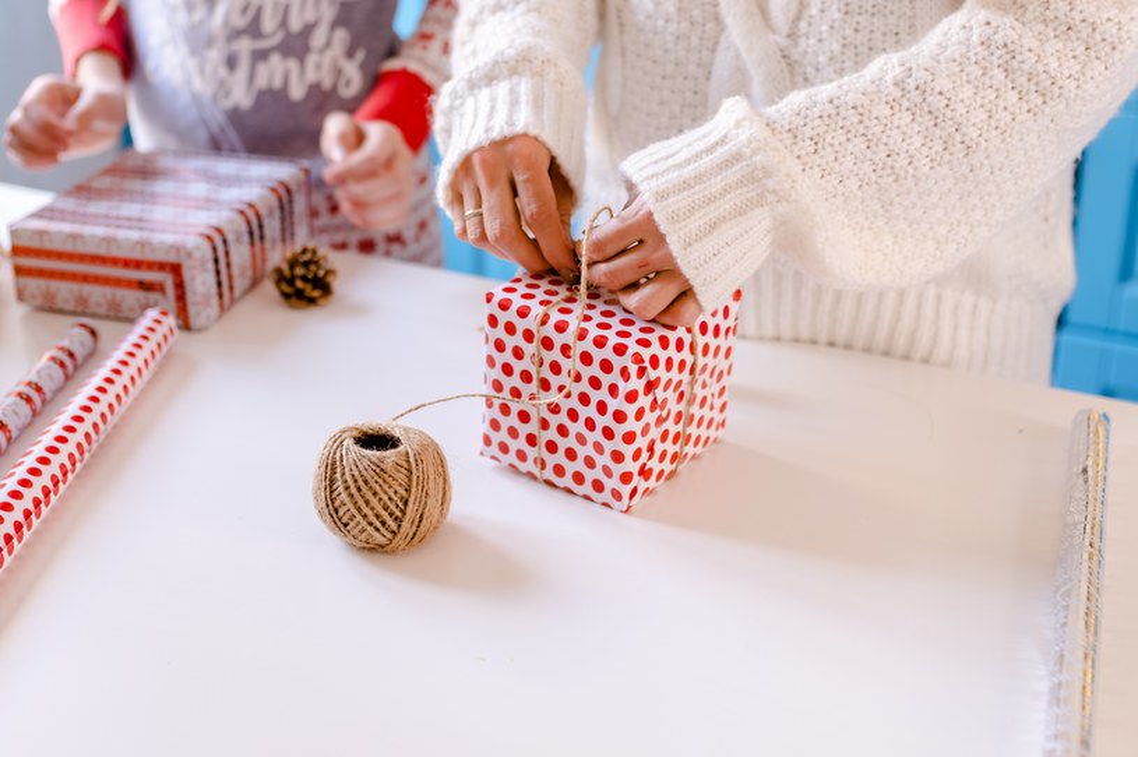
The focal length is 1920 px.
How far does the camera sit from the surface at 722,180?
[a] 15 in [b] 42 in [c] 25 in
b
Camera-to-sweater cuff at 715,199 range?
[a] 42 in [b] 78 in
a
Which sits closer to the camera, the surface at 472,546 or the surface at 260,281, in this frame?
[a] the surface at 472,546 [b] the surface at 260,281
a
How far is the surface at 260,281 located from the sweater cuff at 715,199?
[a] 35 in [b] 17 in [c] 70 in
b
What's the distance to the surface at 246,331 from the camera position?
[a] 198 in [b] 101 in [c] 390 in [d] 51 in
d
